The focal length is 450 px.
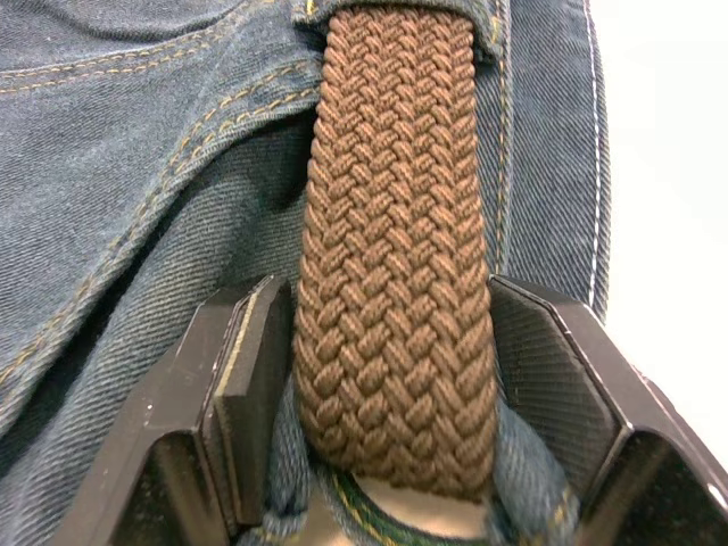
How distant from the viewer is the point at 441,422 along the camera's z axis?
65 millimetres

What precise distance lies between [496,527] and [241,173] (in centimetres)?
7.7

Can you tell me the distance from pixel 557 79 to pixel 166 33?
0.386 ft

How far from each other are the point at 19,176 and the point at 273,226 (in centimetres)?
7.6

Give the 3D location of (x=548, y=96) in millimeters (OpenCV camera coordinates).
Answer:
(49, -46, 117)

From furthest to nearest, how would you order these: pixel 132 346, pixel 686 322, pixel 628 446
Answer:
pixel 686 322, pixel 132 346, pixel 628 446

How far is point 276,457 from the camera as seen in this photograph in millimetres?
67

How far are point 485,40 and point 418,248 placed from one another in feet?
0.215

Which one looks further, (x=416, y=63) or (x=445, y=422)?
(x=416, y=63)

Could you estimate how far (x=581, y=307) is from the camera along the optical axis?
0.229ft

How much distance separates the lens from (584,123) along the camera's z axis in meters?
0.113

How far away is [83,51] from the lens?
14.1 cm

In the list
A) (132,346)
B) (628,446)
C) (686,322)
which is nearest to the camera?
(628,446)

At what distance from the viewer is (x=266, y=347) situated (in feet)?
0.215

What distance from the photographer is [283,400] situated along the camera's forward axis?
70mm

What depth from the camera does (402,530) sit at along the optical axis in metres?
0.075

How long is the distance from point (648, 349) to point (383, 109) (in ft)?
0.268

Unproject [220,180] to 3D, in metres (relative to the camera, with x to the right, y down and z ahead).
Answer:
(-0.028, -0.019, 0.090)

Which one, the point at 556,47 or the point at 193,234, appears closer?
the point at 193,234

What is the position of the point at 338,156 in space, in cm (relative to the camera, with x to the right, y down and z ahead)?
(-0.4, -2.1, 8.1)

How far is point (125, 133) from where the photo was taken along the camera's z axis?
0.403ft

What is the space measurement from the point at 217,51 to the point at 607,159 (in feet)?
0.356

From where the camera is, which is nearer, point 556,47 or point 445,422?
point 445,422
